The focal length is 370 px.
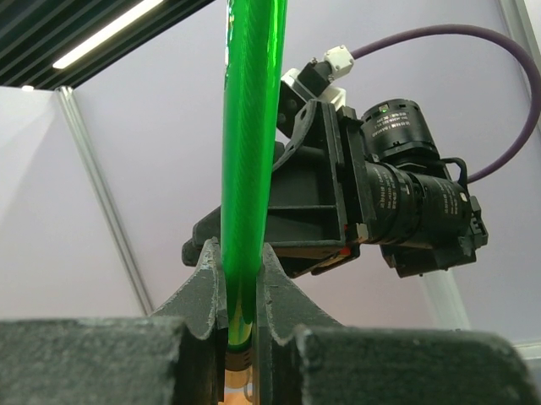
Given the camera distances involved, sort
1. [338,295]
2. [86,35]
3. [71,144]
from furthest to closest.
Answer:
1. [86,35]
2. [71,144]
3. [338,295]

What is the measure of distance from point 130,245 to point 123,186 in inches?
6.93

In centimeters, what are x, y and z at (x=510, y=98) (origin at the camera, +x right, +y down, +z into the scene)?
(43.6, -19.0, 69.0)

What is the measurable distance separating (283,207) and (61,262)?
83.6 centimetres

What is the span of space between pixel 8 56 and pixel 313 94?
11.559 feet

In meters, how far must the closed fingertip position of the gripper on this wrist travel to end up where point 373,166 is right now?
0.13

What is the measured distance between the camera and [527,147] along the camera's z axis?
2.292 feet

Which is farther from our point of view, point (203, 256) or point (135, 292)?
point (135, 292)

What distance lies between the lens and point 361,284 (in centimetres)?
85.3

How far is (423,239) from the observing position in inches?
10.67

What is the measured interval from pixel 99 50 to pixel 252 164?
3.67m

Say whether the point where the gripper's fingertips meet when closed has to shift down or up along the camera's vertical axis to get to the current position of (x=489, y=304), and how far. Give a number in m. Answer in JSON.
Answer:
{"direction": "down", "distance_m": 0.192}

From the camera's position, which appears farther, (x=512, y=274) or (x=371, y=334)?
(x=512, y=274)

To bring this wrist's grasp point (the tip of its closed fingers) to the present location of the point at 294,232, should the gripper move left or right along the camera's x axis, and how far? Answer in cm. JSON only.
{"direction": "right", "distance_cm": 2.4}

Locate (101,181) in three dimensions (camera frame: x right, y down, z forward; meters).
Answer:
(-0.483, -0.059, 1.014)

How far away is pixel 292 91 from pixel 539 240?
685mm

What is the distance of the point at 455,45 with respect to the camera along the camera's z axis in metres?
0.70

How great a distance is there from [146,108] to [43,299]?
52.2cm

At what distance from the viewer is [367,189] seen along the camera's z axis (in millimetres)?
221

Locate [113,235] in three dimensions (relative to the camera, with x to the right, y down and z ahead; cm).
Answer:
(-45.2, 9.6, 102.1)

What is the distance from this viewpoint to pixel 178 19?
308.0cm

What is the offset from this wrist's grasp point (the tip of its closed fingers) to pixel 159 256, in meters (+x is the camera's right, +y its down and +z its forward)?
(-0.303, 0.135, 0.862)

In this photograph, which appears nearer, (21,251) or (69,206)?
(21,251)

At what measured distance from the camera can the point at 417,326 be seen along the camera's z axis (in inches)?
32.72

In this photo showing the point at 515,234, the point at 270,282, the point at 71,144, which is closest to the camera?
the point at 270,282

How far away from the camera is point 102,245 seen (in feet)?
3.20

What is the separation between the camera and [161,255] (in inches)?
39.69
